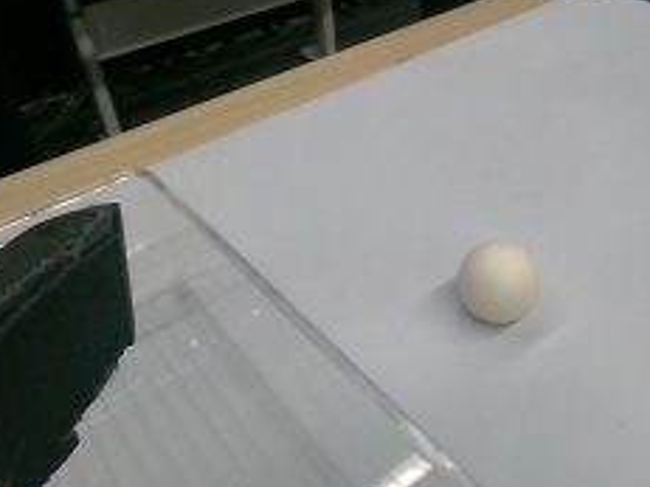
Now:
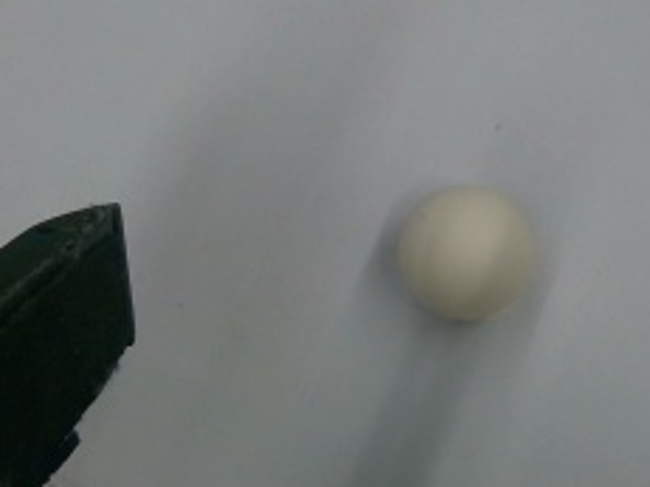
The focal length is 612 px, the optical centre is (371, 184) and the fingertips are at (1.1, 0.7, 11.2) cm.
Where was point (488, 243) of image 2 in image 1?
[511, 274]
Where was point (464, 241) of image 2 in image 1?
[494, 266]
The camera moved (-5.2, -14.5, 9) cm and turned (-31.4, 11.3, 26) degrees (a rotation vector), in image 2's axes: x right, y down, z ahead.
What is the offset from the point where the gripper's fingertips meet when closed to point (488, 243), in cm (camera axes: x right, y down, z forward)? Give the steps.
Same point in image 1: (511, 274)
Lens distortion: small
Corrected for the turn = (511, 274) rotated by (31.4, -11.3, -26) degrees = (343, -113)
Shift in y = -113 - 243 = -356 px
Pixels from centre = -113 - 184 = -297 px
Depth = (focal length * move down - pixels from centre * move ahead) / shift = (612 * (-14.5) - (-297) * 9) / (-356) = (-8874 - (-2673)) / (-356) = -6201 / (-356) = 17.4 cm
Right of the camera = (x - centre x) * depth / focal length = (488 - 371) * 17.4 / 612 = 3.3 cm
Down from the camera = (y - centre y) * depth / focal length = (243 - 184) * 17.4 / 612 = 1.7 cm
Offset = (right, down, depth) - fingertips = (3.3, 1.7, 17.4) - (1.1, 0.7, 11.2) = (2.2, 1.0, 6.2) cm
Between the fingers? no
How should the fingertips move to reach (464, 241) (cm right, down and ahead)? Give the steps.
Same point in image 1: (494, 266)
Lens distortion: small
Corrected for the turn = (494, 266) rotated by (31.4, -11.3, -26) degrees = (323, -114)
Shift in y = -114 - 241 = -355 px
Pixels from centre = -114 - 184 = -298 px
Depth = (focal length * move down - pixels from centre * move ahead) / shift = (612 * (-14.5) - (-298) * 9) / (-355) = (-8874 - (-2682)) / (-355) = -6192 / (-355) = 17.4 cm
Right of the camera = (x - centre x) * depth / focal length = (464 - 371) * 17.4 / 612 = 2.6 cm
Down from the camera = (y - centre y) * depth / focal length = (241 - 184) * 17.4 / 612 = 1.6 cm
Offset = (right, down, depth) - fingertips = (2.6, 1.6, 17.4) - (1.1, 0.7, 11.2) = (1.5, 0.9, 6.2) cm
Between the fingers? no
